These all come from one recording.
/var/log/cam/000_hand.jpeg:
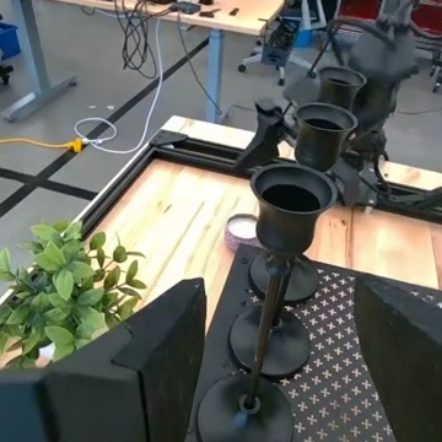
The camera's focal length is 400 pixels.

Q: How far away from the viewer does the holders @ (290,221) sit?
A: 5.6 in.
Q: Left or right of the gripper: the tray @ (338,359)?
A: Right.
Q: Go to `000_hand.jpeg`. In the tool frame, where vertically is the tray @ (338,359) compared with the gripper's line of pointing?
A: Down by 6.4 in.
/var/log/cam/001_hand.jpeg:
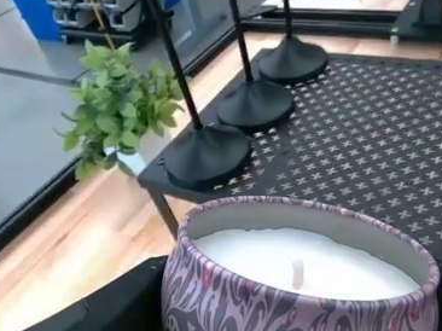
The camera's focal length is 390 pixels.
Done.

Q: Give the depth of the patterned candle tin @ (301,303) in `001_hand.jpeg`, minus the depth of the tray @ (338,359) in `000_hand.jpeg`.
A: -10.3 in.
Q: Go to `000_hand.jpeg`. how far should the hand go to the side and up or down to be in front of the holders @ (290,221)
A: Right by 0.2 in, up by 0.3 in.
